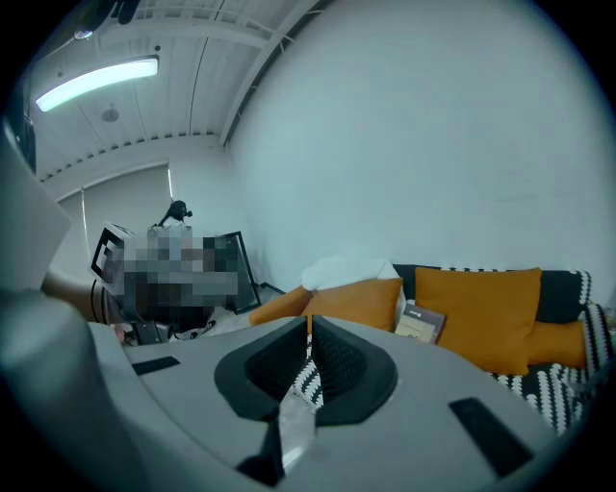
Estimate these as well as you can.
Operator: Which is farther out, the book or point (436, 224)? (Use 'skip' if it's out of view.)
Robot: Point (436, 224)
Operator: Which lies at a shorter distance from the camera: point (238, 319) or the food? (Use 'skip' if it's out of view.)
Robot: skip
